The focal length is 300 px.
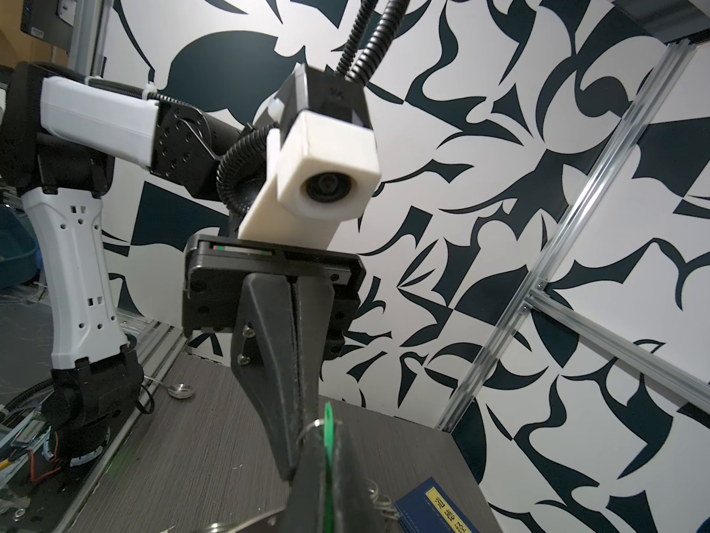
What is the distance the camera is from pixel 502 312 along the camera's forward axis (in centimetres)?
80.9

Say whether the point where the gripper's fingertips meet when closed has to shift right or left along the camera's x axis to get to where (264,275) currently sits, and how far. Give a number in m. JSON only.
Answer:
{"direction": "left", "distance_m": 0.035}

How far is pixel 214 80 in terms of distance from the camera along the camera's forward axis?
55.0 centimetres

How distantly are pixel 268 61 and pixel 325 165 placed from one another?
58.8cm

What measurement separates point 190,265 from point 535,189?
0.78 m

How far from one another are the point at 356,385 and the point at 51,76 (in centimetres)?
78.0

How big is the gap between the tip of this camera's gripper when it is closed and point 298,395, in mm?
31

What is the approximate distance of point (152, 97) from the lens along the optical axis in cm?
26.0

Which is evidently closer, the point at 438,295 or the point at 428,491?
the point at 428,491

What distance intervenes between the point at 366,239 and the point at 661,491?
0.60 meters

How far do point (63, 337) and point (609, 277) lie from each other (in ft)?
2.97

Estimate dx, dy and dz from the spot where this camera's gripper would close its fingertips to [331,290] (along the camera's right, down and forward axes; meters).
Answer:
(-0.003, -0.040, 0.062)

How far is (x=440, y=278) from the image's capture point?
0.75 meters

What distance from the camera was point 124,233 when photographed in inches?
23.56

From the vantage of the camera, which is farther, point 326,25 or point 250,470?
point 326,25

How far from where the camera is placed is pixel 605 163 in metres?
0.72

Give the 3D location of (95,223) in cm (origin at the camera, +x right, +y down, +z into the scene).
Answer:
(-32.0, -5.0, 34.0)

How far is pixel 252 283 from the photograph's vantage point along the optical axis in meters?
0.14

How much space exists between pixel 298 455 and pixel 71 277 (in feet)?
1.21

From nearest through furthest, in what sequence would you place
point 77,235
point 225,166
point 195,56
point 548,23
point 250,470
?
point 225,166
point 77,235
point 250,470
point 195,56
point 548,23

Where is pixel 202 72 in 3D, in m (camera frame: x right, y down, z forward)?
(-0.290, -0.343, 0.543)

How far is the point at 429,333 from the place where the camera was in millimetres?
795

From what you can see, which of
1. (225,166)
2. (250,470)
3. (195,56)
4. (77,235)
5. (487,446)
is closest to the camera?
(225,166)

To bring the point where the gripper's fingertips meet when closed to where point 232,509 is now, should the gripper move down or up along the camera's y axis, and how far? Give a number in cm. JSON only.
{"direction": "down", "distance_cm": 27.4}

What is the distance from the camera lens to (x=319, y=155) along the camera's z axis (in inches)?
3.80

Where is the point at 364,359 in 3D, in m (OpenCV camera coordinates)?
(0.022, 0.230, 0.788)

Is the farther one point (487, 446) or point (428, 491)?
point (487, 446)
